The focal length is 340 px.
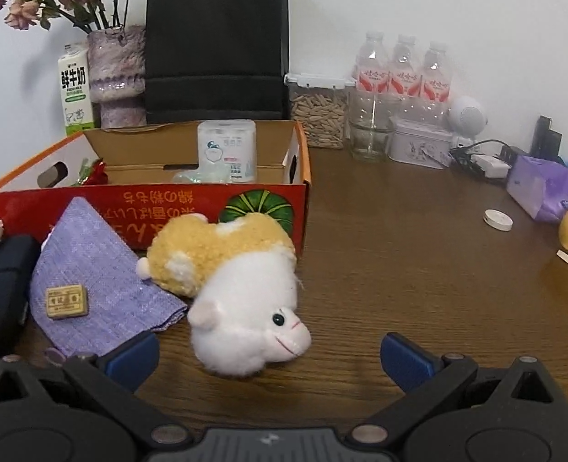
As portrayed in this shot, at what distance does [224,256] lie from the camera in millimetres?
207

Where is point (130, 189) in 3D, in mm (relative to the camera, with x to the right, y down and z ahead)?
(-122, -35, 251)

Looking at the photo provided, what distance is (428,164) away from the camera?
1.795 feet

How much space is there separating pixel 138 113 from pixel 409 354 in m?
0.672

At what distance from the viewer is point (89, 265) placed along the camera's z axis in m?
0.230

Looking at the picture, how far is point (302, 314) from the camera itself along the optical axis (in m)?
0.238

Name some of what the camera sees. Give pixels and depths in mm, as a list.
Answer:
- purple packet [545,189]: 378 mm
- yellow-and-white plush toy [243,289]: 174 mm
- white lid [497,219]: 372 mm
- small tan block [66,301]: 208 mm
- seed jar [319,111]: 558 mm
- purple cloth [101,280]: 229 mm

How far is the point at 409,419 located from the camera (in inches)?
2.31

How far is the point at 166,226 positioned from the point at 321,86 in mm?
405

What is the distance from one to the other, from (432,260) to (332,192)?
0.164 meters

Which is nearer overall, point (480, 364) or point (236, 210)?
point (480, 364)

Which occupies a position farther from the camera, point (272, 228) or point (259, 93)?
point (259, 93)

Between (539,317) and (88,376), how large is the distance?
1.064 feet

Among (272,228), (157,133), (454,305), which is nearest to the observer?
(272,228)

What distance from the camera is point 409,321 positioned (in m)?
0.234

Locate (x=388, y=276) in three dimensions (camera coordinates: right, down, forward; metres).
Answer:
(0.090, 0.038, 0.280)

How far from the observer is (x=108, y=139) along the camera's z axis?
45.7cm

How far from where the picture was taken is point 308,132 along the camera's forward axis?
0.580 metres
